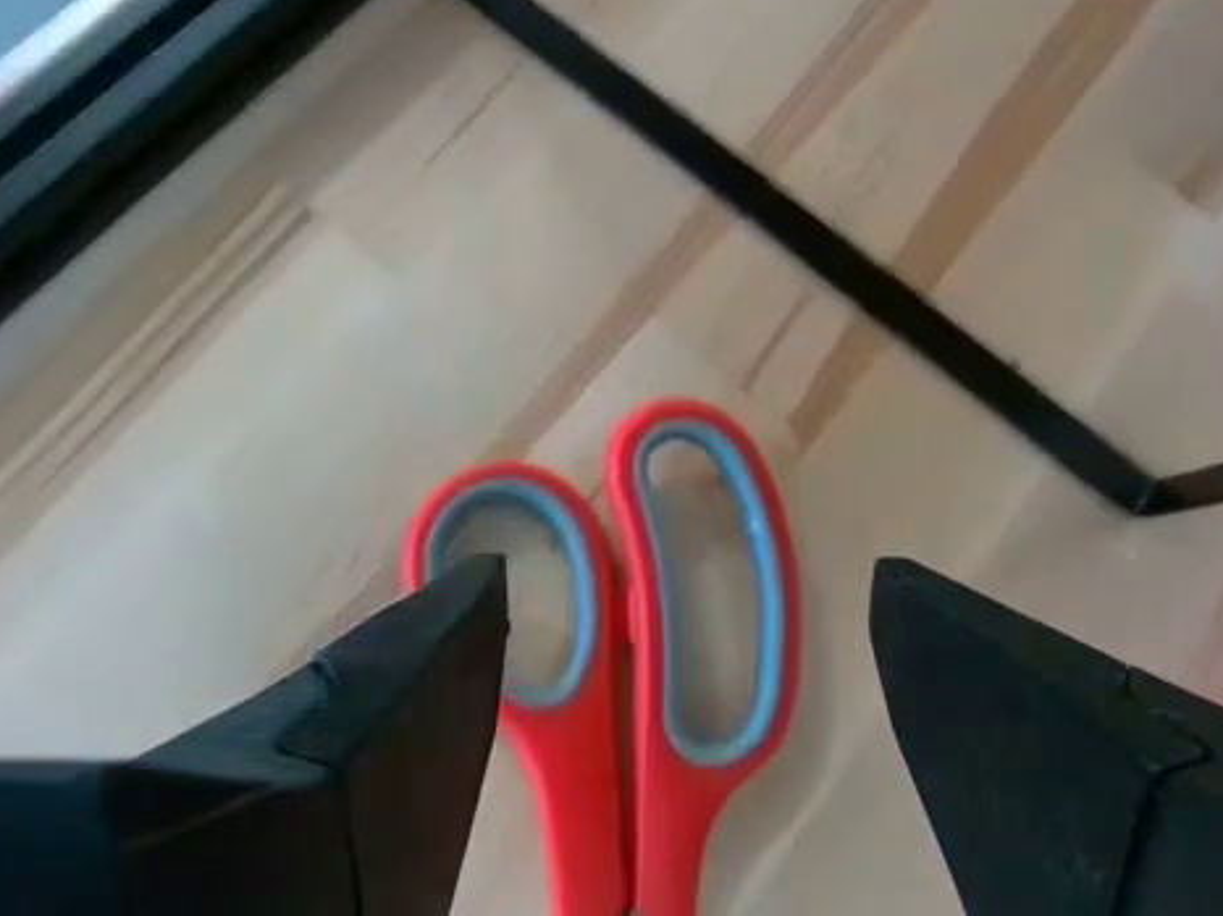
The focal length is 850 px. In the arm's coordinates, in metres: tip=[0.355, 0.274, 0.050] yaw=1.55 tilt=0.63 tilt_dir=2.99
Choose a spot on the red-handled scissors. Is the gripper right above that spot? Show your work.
Red-handled scissors: pixel (612, 877)
Spot straight below the gripper: (656, 630)
Offset right in the image: about -0.008 m
Offset up in the image: about -0.044 m
Image right, in the arm's axes = (cos(yaw), sin(yaw)) = (cos(1.55), sin(1.55)) = (0.021, 1.000)
Image up, in the arm's axes = (-sin(yaw), cos(yaw)) = (-1.000, 0.021)
Move = offset right * image right + offset up * image up = -0.008 * (0.021, 1.000) + (-0.044) * (-1.000, 0.021) = (0.044, -0.009) m
New position = tip + move = (0.355, 0.274) + (0.044, -0.009) = (0.399, 0.265) m
Distance to move = sqrt(0.044^2 + (-0.009)^2) = 0.045 m
Lined up (within 0.02 m)? 0.045 >= 0.02, so no
